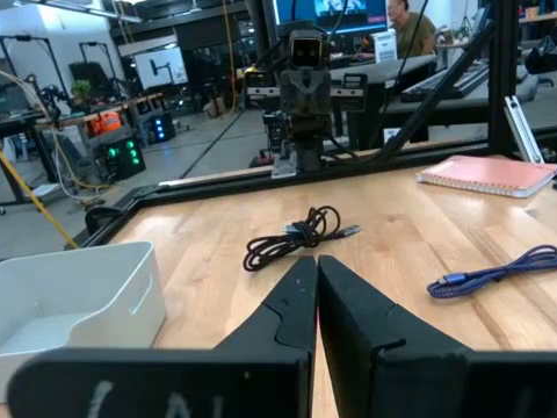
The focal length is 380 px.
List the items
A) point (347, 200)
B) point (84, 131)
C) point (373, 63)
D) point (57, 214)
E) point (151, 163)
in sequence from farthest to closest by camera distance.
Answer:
1. point (151, 163)
2. point (84, 131)
3. point (57, 214)
4. point (373, 63)
5. point (347, 200)

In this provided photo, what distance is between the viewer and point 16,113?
381.4cm

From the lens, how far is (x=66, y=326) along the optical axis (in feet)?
1.376

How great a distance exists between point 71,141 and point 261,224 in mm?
4596

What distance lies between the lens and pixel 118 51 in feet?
18.320

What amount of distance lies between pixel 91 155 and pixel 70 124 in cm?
39.4

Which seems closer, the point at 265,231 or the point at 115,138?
the point at 265,231

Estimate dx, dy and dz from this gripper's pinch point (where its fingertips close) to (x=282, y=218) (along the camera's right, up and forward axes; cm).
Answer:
(-0.4, 0.4, 50.7)

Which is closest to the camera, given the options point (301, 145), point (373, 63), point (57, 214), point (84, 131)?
point (301, 145)

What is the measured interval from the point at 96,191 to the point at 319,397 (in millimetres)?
4522

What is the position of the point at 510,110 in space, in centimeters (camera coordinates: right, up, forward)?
(42.4, 18.0, 68.4)

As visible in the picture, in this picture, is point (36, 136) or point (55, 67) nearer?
point (36, 136)

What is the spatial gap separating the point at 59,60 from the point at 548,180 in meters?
5.924

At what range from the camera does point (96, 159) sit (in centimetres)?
450.7

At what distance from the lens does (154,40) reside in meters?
5.610

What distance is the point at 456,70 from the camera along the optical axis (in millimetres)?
683

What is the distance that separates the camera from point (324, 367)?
30.9 centimetres

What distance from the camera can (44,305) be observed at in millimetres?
438

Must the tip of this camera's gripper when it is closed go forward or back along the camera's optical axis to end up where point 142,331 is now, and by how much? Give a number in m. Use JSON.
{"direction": "forward", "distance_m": 0.241}

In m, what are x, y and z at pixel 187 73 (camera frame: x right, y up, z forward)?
(-1.428, 2.114, 5.884)

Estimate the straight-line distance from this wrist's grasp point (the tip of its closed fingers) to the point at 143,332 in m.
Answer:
0.293

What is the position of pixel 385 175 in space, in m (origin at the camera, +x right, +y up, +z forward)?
(0.205, 0.063, 0.721)

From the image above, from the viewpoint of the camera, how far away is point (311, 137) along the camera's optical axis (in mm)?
738

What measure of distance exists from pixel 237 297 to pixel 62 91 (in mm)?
5265

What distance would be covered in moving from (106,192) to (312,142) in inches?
153.78

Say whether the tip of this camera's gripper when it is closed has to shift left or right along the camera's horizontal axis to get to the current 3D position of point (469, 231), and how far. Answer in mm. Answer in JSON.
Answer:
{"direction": "right", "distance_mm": 231}

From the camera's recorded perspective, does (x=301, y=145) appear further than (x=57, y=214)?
No
